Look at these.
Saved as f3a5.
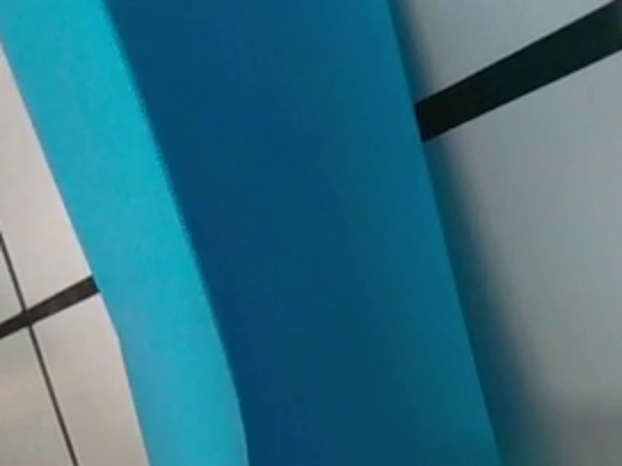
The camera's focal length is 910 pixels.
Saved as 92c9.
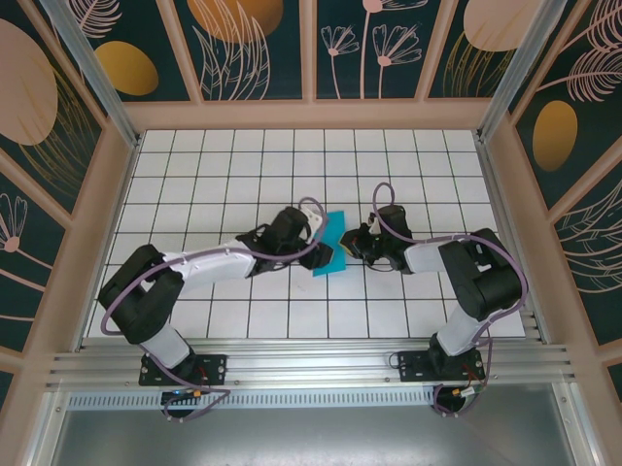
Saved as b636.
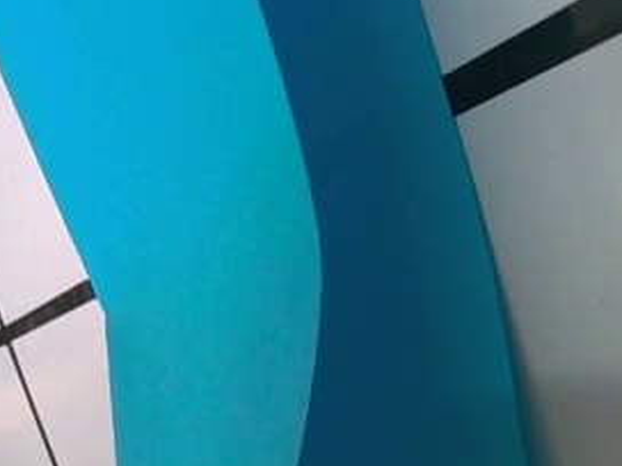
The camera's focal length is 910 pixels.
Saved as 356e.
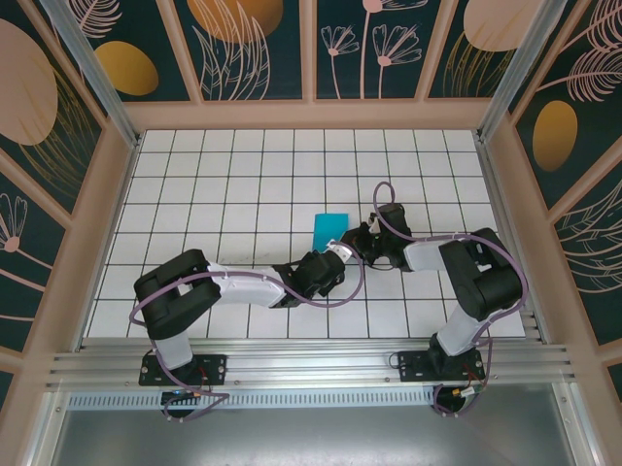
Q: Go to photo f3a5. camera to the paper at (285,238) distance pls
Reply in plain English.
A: Estimated at 10.6 cm.
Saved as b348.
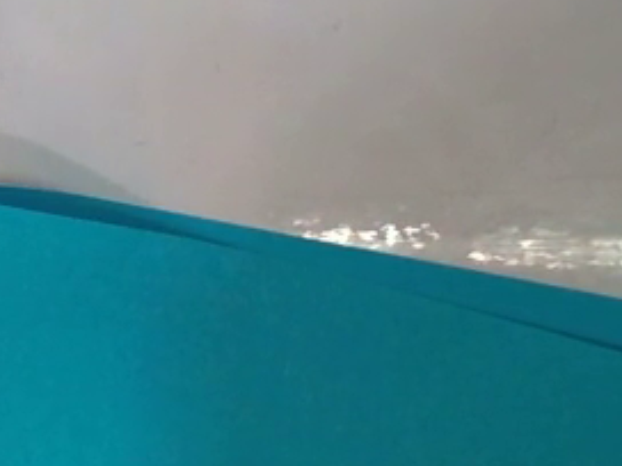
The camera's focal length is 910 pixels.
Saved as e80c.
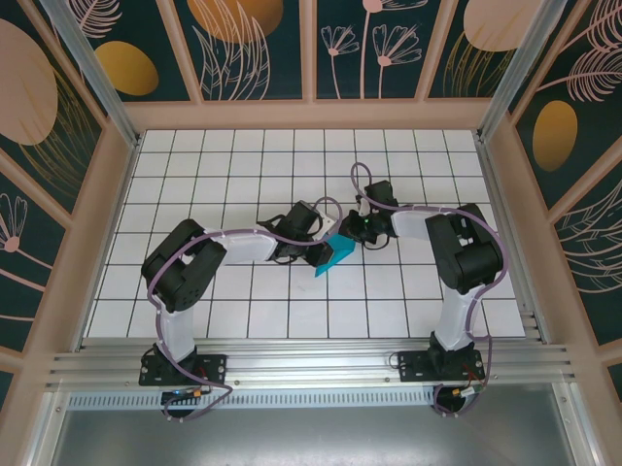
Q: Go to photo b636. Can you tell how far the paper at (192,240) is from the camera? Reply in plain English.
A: I'd say 11.3 cm.
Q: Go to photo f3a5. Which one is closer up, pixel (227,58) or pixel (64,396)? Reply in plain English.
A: Pixel (227,58) is in front.
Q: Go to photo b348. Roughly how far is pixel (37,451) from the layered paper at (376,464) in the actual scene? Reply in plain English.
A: My estimate is 4.5 cm.
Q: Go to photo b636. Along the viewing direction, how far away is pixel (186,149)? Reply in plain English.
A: About 10.8 cm from the camera.
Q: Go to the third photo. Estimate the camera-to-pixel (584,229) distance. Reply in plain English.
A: I'd say 8.1 cm.
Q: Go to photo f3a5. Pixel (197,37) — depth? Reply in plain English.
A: Maybe 11.1 cm.
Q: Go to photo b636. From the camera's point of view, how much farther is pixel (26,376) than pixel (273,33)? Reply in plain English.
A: The gap is 13.0 cm.
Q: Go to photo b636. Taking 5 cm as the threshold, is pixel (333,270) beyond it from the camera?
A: yes
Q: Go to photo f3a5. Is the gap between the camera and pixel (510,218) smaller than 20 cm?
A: yes
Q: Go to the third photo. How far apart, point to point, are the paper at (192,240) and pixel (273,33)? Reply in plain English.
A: 3.9 cm or so.
